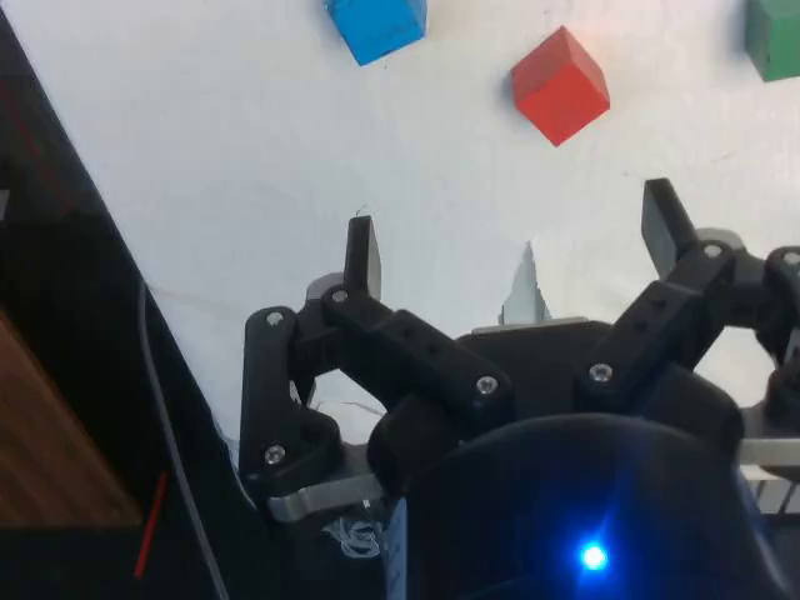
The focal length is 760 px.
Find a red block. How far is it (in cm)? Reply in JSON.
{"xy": [559, 84], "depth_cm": 52.1}
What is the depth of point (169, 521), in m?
1.204
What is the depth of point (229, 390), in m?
0.872
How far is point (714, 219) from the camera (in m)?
0.665
